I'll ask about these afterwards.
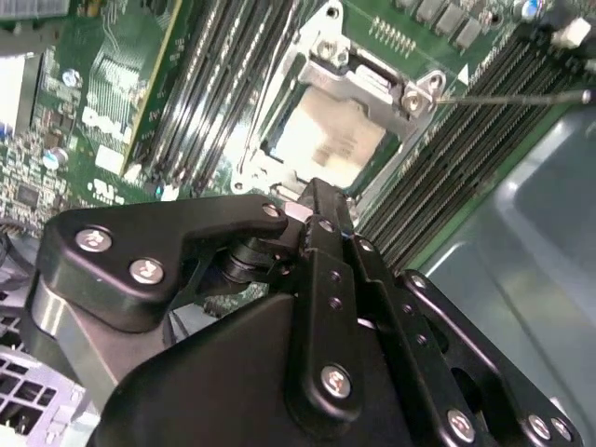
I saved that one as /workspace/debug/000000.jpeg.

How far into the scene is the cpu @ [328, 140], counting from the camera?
18.0 centimeters
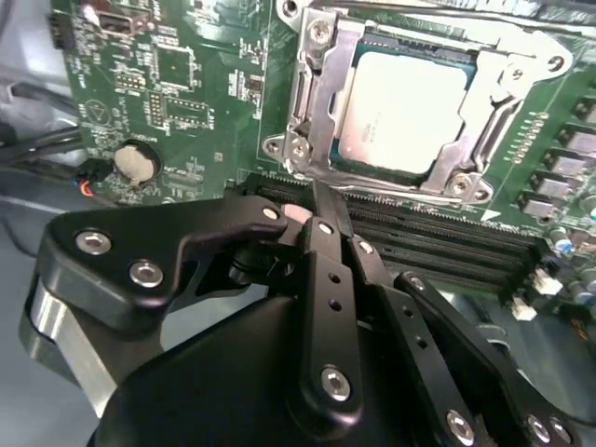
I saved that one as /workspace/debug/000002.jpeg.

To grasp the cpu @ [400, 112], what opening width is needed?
4.4 centimeters
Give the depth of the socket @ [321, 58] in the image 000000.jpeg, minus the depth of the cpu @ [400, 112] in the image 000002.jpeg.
2.5 centimeters
